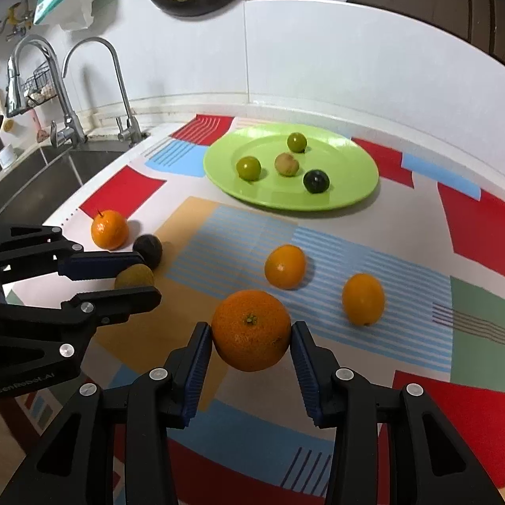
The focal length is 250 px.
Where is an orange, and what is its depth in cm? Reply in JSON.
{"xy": [250, 323], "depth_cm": 10.4}
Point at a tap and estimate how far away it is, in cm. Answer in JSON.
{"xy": [133, 135], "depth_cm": 40.4}
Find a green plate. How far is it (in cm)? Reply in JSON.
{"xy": [351, 171], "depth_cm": 27.0}
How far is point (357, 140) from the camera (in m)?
0.320
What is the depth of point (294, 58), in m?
0.276
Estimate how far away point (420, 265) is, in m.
0.194
